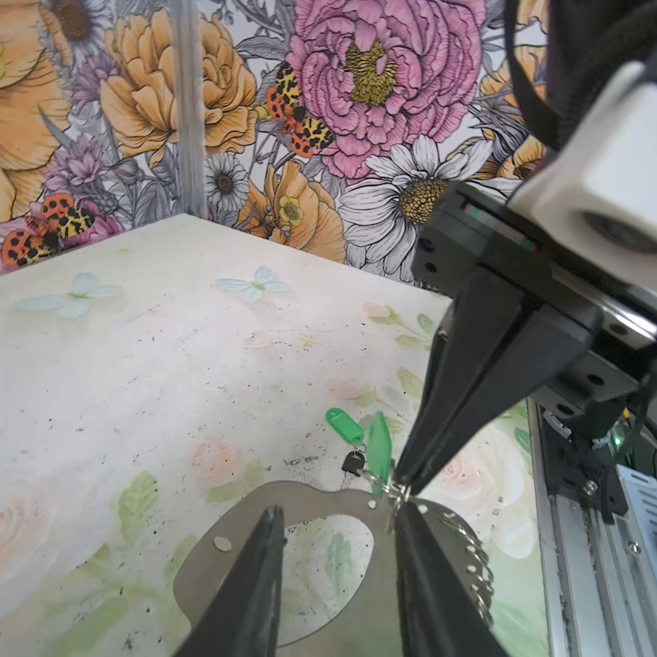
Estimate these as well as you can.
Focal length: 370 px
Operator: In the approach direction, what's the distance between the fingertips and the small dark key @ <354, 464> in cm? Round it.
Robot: 19 cm
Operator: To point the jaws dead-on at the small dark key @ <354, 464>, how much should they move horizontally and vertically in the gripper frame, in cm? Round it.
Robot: 1 cm to the right, then 19 cm down
